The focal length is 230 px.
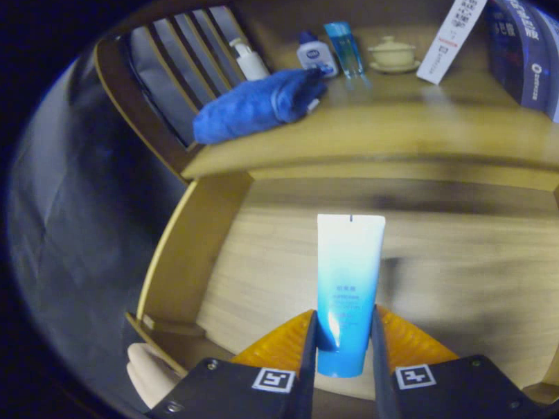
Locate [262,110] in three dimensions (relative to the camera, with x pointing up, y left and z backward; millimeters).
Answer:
(126, 26, -233)

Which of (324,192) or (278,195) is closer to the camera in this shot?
(324,192)

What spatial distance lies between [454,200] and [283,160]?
20.8cm

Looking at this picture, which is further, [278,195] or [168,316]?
[278,195]

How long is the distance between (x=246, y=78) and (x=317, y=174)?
0.282 metres

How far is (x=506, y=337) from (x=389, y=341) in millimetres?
190

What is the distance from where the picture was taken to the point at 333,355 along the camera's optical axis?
103mm

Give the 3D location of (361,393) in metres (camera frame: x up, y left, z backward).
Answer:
(-0.223, -0.066, -0.151)

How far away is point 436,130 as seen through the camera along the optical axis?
0.148 metres

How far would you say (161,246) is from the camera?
28.0 centimetres

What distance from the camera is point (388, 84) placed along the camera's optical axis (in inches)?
10.06

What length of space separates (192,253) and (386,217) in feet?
0.911

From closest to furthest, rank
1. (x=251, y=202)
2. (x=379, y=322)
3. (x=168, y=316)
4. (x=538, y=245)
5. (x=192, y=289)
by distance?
(x=379, y=322) → (x=538, y=245) → (x=168, y=316) → (x=192, y=289) → (x=251, y=202)

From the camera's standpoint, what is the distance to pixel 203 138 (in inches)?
11.63

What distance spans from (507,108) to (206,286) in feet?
1.638

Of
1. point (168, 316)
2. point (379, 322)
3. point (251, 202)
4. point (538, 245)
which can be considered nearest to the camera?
point (379, 322)

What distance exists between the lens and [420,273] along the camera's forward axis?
0.196 meters

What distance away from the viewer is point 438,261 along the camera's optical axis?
191 millimetres

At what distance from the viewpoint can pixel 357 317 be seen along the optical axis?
10.8cm

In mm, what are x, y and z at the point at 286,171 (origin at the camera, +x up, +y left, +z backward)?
(69, -9, -359)

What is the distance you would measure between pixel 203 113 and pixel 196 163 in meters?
0.081

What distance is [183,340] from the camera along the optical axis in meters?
0.228

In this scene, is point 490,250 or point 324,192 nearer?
point 490,250
